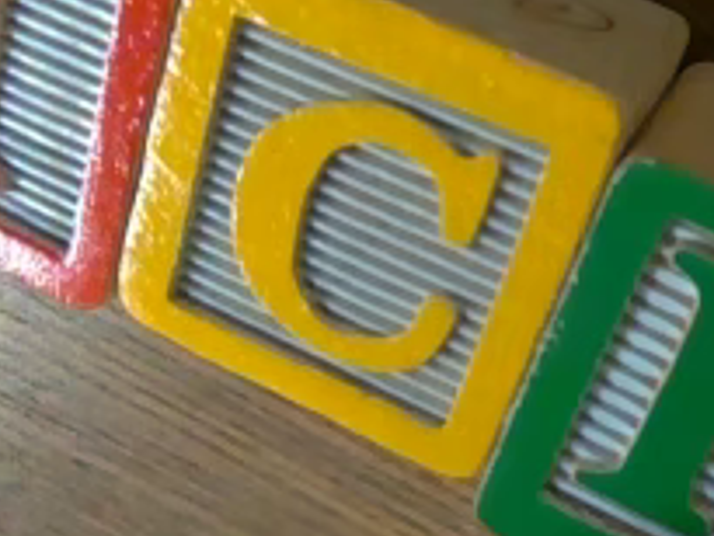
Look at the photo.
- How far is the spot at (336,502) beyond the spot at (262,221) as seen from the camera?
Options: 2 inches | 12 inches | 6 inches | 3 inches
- 2 inches
